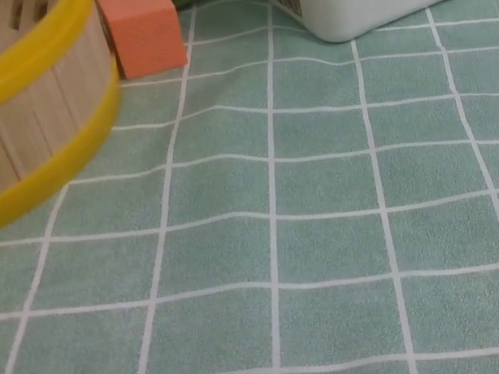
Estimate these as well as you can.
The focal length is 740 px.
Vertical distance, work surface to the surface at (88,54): 4.0 centimeters
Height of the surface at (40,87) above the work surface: 4.8 centimeters
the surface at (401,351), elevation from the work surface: 0.0 centimeters
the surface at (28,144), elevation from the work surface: 2.9 centimeters
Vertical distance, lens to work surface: 21.6 centimeters
